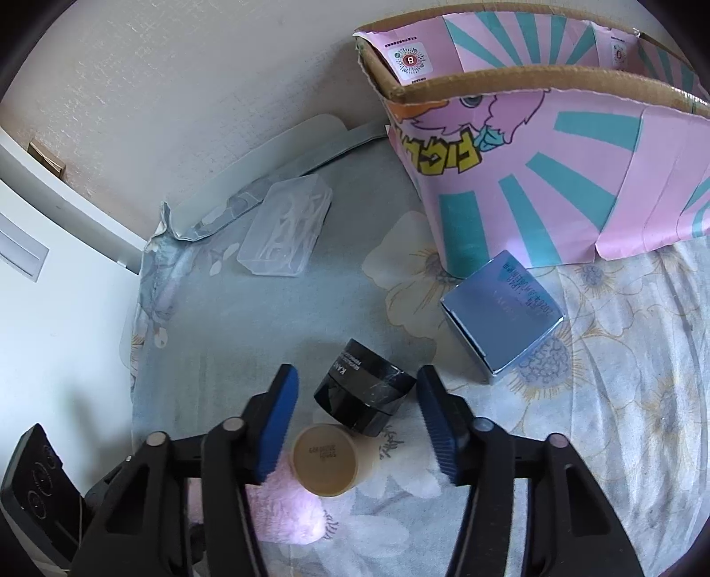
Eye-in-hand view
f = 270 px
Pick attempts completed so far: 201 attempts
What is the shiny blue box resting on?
A floral cloth
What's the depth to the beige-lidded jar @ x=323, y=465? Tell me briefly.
Measured from the camera, the beige-lidded jar @ x=323, y=465 is 10.4 centimetres away.
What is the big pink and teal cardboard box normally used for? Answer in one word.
Storage
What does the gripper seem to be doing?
Picking up a black jar
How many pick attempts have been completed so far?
201 attempts
